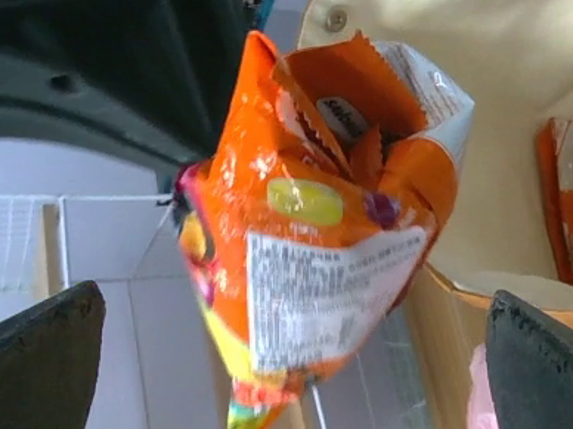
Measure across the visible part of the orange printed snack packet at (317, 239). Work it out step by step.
Actual size ≈ 6.9 cm
Edge pixels: (182, 177), (408, 282)
Apparent size = sqrt((408 - 182)^2 + (282 - 177)^2) = 249 px
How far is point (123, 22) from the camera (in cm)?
19.1
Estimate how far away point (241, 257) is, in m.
0.17
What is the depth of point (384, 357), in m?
0.80
